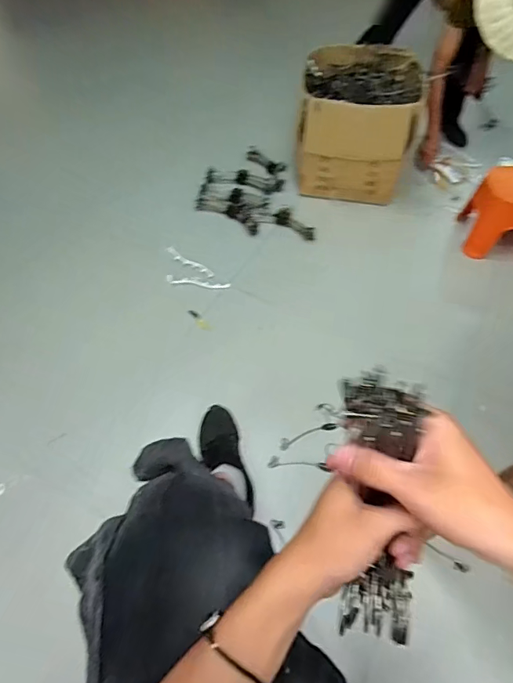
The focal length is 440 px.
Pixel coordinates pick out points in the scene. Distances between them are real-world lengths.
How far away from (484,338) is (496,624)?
967mm

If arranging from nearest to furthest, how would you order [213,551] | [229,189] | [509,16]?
1. [213,551]
2. [509,16]
3. [229,189]

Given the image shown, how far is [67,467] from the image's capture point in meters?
1.180

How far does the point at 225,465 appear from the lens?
819 millimetres

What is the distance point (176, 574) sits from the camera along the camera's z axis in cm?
35.0

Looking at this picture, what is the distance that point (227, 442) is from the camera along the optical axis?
0.909m

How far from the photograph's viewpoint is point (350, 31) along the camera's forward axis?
1.823m

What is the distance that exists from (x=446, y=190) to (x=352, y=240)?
1.614 ft

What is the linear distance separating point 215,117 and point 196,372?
142.5cm

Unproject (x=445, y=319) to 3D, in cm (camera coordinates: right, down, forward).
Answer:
(69.0, -8.2, 159.6)

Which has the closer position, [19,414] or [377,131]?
[19,414]

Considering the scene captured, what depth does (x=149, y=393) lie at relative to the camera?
53.37 inches

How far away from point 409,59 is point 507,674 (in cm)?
183.4

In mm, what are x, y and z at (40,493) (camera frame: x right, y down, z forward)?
(-558, 394, 1127)

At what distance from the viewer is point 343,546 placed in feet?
1.044

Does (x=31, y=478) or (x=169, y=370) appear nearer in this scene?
(x=31, y=478)

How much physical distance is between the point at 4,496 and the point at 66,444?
0.187 meters

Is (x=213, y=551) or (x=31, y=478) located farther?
(x=31, y=478)

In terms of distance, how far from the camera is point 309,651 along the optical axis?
16.85 inches

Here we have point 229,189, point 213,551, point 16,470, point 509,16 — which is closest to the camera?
point 213,551

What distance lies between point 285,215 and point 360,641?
130.2 centimetres

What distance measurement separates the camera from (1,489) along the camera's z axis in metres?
1.023

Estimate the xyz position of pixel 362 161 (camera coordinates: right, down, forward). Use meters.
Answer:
(0.373, -0.637, 1.543)
